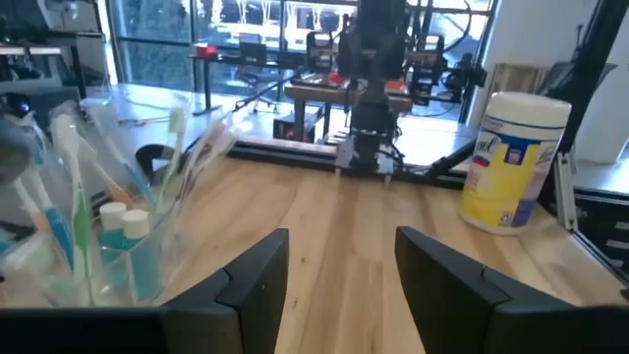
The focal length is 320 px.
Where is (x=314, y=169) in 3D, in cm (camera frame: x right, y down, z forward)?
(-0.6, -2.3, 71.0)

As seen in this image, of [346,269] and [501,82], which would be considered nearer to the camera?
[346,269]

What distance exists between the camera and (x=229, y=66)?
4304 mm

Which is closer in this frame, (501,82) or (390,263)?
(390,263)

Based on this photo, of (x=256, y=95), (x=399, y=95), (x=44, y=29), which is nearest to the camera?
(x=399, y=95)

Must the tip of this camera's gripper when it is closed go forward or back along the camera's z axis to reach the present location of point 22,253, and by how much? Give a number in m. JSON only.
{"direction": "forward", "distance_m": 0.126}

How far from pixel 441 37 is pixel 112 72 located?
17.526ft

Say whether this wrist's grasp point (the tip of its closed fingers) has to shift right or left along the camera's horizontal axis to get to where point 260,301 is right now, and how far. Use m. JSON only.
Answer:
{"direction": "left", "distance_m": 0.022}

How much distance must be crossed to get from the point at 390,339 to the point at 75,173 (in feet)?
1.05

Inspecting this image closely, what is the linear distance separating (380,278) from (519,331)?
1.173ft

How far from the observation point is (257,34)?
420.9 cm

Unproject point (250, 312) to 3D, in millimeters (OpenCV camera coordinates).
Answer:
(-13, 25, 61)

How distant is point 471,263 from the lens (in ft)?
0.25

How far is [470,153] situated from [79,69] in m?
4.49

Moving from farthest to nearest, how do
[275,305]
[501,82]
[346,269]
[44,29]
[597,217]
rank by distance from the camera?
[501,82] → [44,29] → [597,217] → [346,269] → [275,305]

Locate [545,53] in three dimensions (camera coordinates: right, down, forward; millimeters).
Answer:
(2630, -1449, 3607)

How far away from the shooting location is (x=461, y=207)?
55.3 cm

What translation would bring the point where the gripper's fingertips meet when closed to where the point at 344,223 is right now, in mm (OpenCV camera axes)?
(34, 50, 394)

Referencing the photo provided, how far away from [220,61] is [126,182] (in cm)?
403.5

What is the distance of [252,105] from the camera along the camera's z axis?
4331 mm

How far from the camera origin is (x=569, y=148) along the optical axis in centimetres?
59.3

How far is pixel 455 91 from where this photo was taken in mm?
1848

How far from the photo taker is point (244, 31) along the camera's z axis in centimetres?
426.8

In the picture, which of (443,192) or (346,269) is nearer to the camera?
(346,269)

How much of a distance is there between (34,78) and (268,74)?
7.997 ft

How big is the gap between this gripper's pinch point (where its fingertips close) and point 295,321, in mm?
248

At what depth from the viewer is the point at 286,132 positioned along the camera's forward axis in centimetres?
249.1
